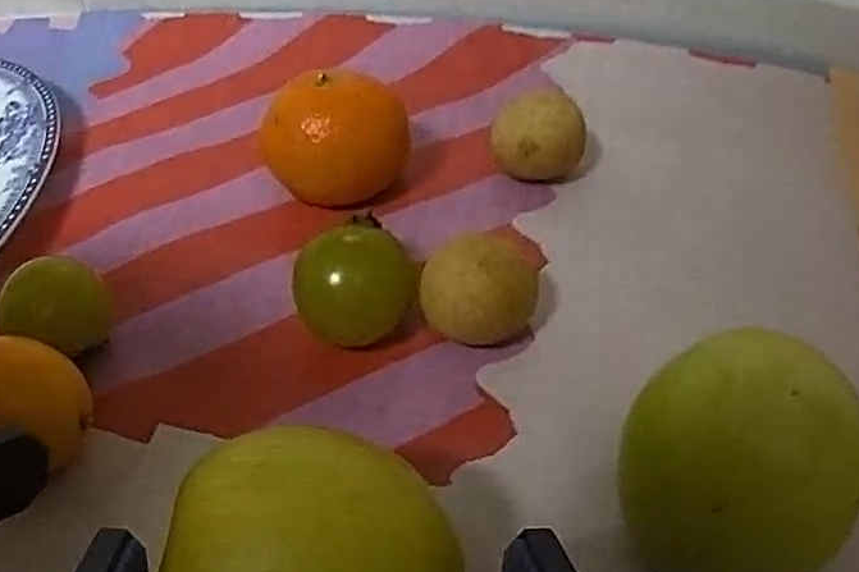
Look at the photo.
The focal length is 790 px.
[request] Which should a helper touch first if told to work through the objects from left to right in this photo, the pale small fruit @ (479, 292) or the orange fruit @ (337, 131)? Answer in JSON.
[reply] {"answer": "the orange fruit"}
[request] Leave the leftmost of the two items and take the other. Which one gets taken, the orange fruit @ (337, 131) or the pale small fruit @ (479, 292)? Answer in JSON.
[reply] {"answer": "the pale small fruit"}
